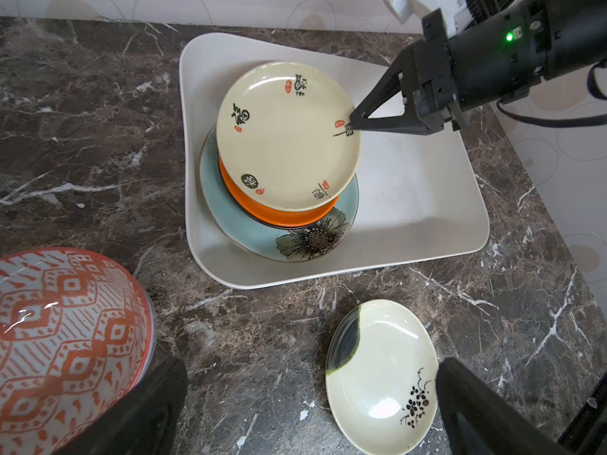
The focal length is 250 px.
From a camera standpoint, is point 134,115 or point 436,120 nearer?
point 436,120

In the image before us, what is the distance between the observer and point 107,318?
0.208 metres

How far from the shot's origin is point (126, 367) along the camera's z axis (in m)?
0.190

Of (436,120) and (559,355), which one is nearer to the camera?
(436,120)

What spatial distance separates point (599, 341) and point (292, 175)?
634 millimetres

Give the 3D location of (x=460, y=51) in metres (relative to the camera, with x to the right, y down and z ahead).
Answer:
(0.122, -0.128, 0.194)

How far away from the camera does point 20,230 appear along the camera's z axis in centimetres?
23.7

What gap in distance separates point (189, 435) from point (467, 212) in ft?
1.326

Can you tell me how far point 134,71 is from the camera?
1.029 ft

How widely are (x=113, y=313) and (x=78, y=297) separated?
28 mm

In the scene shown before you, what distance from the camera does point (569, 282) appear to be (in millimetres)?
471

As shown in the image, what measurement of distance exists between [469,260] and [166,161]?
452 mm

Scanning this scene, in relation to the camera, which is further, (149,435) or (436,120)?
(436,120)

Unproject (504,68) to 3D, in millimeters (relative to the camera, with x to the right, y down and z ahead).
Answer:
(149, -110, 184)

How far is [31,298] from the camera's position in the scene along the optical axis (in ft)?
0.622

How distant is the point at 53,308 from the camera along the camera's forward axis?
0.650ft

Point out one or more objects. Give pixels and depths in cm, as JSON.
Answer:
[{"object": "bin", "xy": [422, 197], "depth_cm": 40.3}, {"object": "patterned bowl", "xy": [44, 346], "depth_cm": 19.3}, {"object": "teal flower plate", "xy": [305, 240], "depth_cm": 30.5}, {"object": "lettered cream plate", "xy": [286, 135], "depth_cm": 28.2}]

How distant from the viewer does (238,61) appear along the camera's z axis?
301 millimetres
